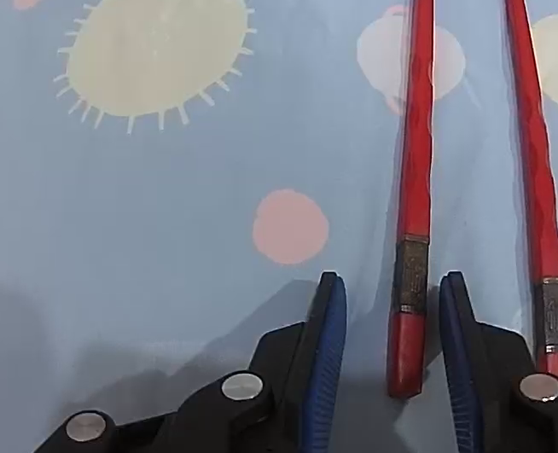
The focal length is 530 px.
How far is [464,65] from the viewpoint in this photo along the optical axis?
153 mm

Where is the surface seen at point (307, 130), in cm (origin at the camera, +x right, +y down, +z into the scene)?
(0.8, -2.7, 14.6)

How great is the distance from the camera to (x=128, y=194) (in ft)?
0.465

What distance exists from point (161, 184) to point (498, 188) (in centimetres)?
9.3

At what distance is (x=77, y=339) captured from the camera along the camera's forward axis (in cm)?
12.8

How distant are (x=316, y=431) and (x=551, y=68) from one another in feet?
0.458

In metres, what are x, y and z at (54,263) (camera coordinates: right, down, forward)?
(-0.062, 0.012, 0.136)

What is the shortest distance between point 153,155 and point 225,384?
0.266 feet

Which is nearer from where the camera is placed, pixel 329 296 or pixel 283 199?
pixel 329 296

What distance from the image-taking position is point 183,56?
158 millimetres

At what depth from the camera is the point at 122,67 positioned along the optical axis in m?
0.158

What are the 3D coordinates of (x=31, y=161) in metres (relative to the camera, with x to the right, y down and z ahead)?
(-0.077, -0.017, 0.148)

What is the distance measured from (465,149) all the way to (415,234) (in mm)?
31

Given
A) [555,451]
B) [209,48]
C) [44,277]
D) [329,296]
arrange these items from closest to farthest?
[555,451] < [329,296] < [44,277] < [209,48]

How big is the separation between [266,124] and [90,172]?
0.175ft

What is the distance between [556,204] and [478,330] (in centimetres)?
6.1

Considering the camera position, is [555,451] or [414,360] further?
[414,360]

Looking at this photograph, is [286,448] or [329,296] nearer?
[286,448]

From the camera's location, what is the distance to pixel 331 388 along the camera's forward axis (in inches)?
3.95

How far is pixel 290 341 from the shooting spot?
0.097 metres

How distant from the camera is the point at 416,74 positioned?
0.151 metres

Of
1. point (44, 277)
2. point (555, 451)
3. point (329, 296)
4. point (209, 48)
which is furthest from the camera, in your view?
point (209, 48)

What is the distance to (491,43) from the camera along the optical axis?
6.13 inches
